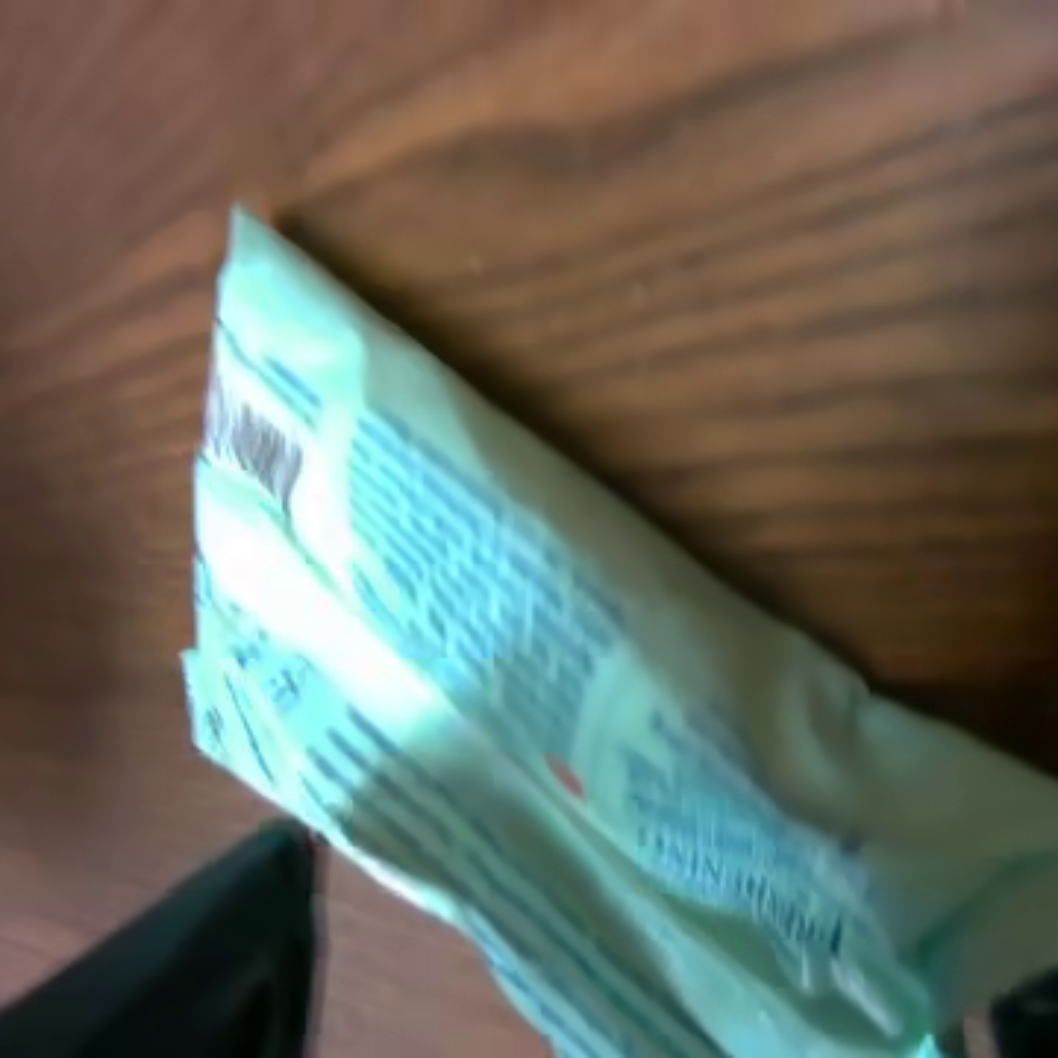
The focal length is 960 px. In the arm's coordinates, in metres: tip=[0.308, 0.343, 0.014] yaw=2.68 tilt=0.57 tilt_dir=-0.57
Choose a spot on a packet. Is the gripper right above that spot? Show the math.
Packet: pixel (595, 706)
Going straight down, the gripper lands at: (681, 864)
Error right in the picture ≈ -0.011 m
Error up in the picture ≈ 0.013 m
Picture right, in the arm's axes = (cos(yaw), sin(yaw)) = (cos(2.68), sin(2.68)) = (-0.895, 0.445)
Picture up, in the arm's axes = (-sin(yaw), cos(yaw)) = (-0.445, -0.895)
Move = error right × picture right + error up × picture up = -0.011 × (-0.895, 0.445) + 0.013 × (-0.445, -0.895) = (0.004, -0.017) m
New position = tip + move = (0.308, 0.343) + (0.004, -0.017) = (0.312, 0.326) m
Length of the move = √(0.004² + (-0.017)²) = 0.017 m
Lined up (within 0.02 m)? 0.017 < 0.02, so yes
